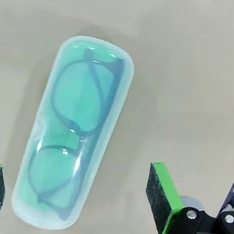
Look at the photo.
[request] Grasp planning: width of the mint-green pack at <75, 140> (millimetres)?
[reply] 65 millimetres
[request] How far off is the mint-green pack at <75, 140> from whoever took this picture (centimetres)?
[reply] 21.3 centimetres
